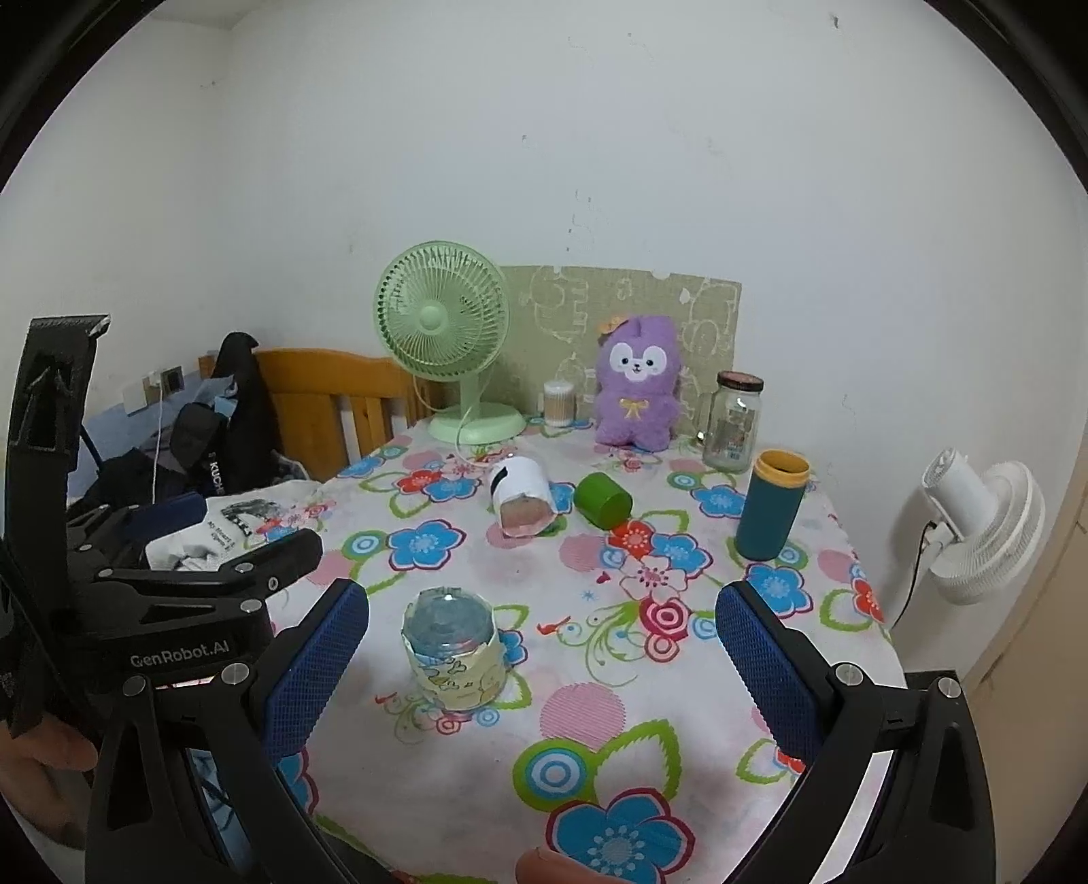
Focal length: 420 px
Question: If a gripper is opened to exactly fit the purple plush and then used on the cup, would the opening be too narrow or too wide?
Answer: Too wide

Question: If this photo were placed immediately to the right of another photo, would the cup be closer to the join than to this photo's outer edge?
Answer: No

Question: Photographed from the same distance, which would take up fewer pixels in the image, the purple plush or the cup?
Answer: The cup

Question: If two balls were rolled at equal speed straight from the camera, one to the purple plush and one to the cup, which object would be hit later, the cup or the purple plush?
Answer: The purple plush

